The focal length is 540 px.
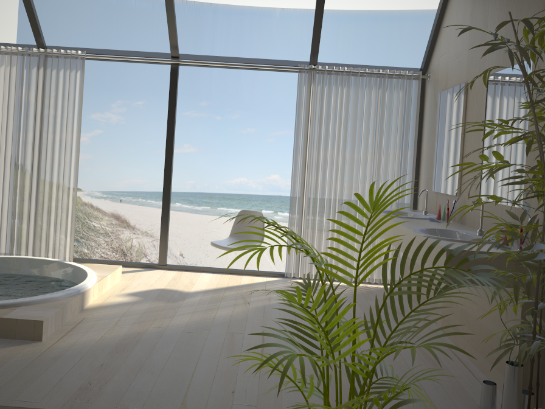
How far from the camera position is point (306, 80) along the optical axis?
519 centimetres

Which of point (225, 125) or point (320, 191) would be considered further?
point (225, 125)

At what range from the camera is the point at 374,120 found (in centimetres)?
518

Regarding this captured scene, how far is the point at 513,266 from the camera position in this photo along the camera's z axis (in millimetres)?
2781

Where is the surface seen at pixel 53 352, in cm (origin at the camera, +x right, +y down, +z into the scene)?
(-124, 83, 310)

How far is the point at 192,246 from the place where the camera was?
1570 cm

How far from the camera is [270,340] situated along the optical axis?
11.7ft

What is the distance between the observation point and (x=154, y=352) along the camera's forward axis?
3.21 meters

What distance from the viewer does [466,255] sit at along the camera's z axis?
2776mm

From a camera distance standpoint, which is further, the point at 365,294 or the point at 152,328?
the point at 365,294

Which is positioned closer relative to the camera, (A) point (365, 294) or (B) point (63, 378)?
(B) point (63, 378)

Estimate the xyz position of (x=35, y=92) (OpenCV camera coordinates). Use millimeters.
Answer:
(-2342, -1107, 5216)

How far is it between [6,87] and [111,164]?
32.3 ft

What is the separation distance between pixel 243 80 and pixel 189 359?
42.8 ft

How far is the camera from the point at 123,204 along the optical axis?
15.1m

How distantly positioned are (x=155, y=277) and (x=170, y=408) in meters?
2.59

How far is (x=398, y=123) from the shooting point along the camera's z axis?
517 centimetres

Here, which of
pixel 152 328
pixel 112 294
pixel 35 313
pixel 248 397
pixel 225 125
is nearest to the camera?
pixel 248 397

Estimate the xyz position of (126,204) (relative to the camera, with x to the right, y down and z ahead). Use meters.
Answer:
(-4.10, 0.01, 15.12)

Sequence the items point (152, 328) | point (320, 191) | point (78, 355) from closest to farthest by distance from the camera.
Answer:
1. point (78, 355)
2. point (152, 328)
3. point (320, 191)

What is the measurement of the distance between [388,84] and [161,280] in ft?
9.33

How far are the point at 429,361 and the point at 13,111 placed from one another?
439 centimetres

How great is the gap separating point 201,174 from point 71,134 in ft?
33.8
